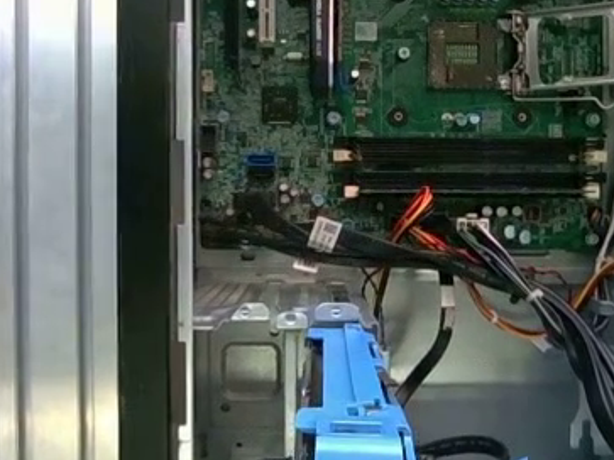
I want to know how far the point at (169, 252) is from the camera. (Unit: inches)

roughly 9.8 in

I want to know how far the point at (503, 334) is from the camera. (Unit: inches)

roughly 16.7 in

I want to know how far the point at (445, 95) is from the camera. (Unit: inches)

roughly 15.8 in

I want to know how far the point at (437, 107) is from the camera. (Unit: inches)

roughly 15.8 in

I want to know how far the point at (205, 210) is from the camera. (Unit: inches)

roughly 15.7 in

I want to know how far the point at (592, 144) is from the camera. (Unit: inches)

roughly 15.3 in

